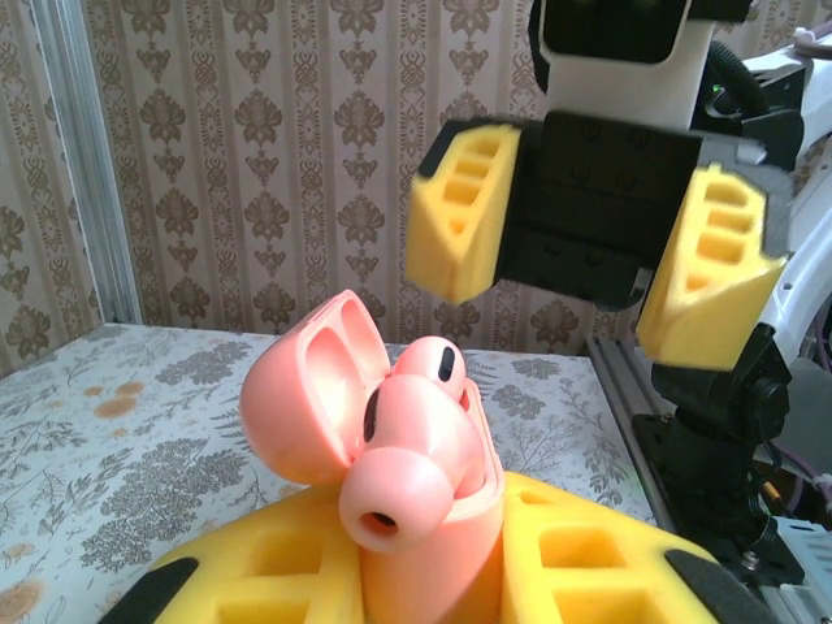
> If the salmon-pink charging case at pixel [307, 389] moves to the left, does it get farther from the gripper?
yes
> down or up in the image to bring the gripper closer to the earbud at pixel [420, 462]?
up
